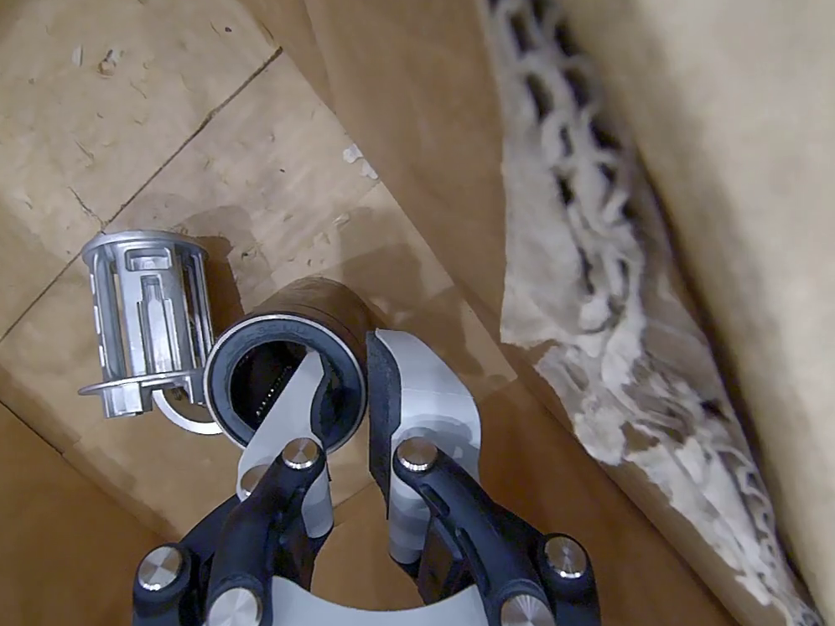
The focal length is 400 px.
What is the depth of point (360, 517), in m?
0.213
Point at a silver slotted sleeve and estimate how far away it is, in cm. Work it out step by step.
Pixel: (145, 323)
Endpoints: (150, 230), (150, 409)
Apparent size = 409 - 230 = 179 px
Real size ≈ 6.6 cm
Distance = focal length · real size / apparent size = 400 · 6.6 / 179 = 14.7 cm
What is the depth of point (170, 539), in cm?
23.0
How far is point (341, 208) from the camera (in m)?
0.176
